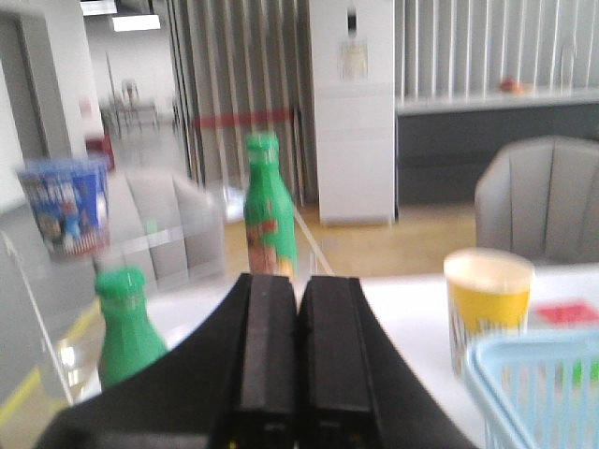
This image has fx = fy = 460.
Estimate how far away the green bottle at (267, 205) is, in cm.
59.4
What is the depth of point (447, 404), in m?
0.651
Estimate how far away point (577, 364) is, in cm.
48.1
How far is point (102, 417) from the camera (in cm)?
6.1
